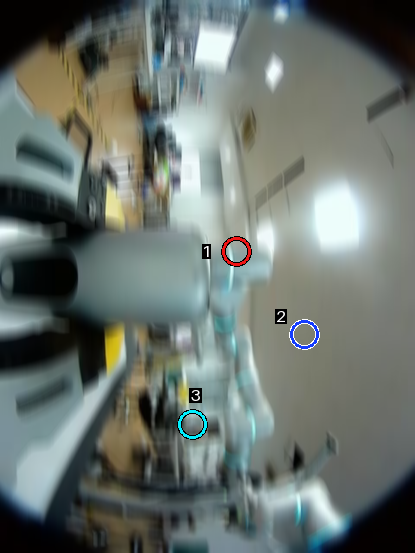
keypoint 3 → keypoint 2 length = 14.0 ft
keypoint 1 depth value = 1.4 ft
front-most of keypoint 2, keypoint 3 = Keypoint 2
